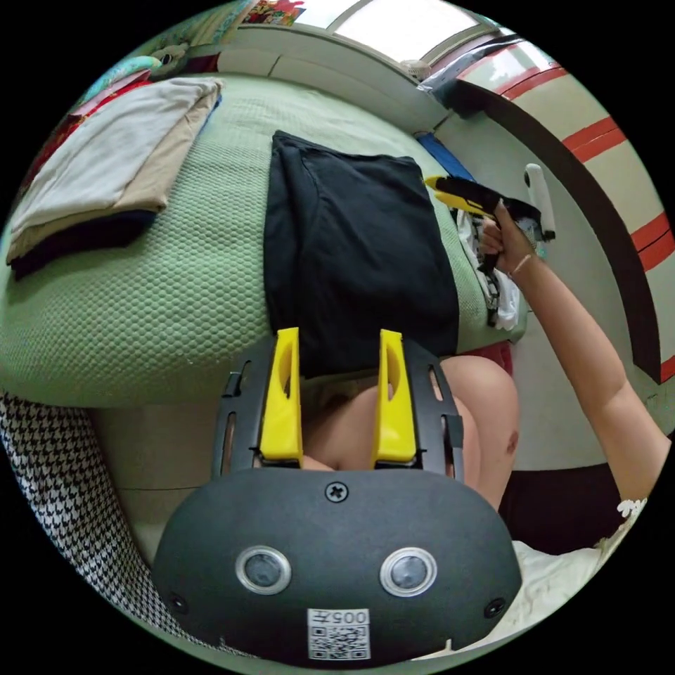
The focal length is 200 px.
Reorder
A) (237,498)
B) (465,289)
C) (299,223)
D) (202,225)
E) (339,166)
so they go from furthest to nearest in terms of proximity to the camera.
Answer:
(465,289)
(339,166)
(299,223)
(202,225)
(237,498)

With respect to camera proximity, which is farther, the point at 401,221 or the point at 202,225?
the point at 401,221

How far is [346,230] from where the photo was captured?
0.812ft

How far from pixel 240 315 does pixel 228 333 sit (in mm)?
21

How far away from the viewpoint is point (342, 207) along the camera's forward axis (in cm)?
25.7

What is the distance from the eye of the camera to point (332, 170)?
0.283 meters

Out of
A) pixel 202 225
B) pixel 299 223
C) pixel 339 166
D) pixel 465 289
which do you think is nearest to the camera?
pixel 202 225

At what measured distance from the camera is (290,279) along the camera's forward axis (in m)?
0.197

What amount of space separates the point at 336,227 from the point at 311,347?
165 millimetres

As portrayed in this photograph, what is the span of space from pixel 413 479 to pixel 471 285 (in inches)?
19.33

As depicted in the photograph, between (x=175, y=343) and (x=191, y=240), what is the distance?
0.366 feet

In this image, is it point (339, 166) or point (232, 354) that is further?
point (339, 166)

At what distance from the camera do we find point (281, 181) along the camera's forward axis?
222 millimetres

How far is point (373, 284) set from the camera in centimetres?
24.5

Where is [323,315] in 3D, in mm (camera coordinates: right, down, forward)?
(-18, -30, 212)

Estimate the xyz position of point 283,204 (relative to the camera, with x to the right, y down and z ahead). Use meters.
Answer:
(-0.073, -0.179, 0.214)

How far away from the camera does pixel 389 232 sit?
0.286 meters

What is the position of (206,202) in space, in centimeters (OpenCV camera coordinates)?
(-16.0, -16.9, 16.7)

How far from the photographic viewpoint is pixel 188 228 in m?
0.157

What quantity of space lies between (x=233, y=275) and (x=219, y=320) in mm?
47

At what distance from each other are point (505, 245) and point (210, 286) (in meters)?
0.381

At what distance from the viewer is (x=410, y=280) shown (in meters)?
0.278

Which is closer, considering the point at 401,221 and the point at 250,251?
the point at 250,251
